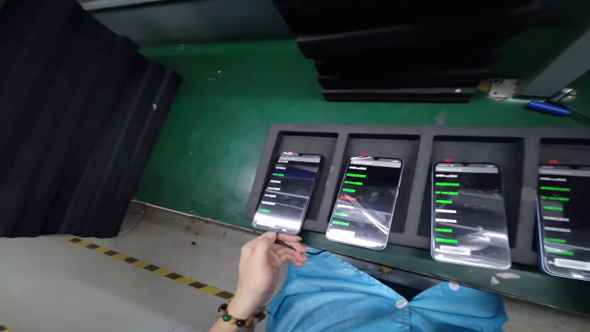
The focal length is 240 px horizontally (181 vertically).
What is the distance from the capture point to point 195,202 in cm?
45.0

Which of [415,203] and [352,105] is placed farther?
[352,105]

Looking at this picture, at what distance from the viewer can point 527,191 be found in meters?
0.264

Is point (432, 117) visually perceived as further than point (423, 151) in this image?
Yes

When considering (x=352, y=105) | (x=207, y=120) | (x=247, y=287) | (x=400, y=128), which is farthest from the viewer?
(x=207, y=120)

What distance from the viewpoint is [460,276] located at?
271mm

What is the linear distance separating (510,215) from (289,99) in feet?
1.359

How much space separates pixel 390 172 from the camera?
330 millimetres

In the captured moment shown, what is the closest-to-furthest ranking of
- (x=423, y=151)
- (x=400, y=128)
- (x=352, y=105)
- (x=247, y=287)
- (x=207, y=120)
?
(x=247, y=287) → (x=423, y=151) → (x=400, y=128) → (x=352, y=105) → (x=207, y=120)

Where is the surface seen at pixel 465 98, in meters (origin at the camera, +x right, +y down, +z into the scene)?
(0.248, -0.130, 0.353)

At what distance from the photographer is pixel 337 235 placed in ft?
0.979

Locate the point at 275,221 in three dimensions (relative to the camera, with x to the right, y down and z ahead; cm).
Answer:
(-2.9, 11.0, 34.1)

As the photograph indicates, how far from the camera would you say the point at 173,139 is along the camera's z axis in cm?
52.4

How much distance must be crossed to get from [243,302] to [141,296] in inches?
64.08

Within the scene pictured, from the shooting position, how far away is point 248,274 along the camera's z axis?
282 mm

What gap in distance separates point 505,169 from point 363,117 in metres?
0.222

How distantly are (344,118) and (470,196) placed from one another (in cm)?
24.6

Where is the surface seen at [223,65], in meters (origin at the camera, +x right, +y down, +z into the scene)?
(-0.156, -0.287, 0.569)

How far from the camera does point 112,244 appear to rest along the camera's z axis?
1553 millimetres

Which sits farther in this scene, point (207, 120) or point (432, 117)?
point (207, 120)

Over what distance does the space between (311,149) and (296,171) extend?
0.056m

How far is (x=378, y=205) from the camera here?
0.308 m

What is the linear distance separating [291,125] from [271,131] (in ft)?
0.117
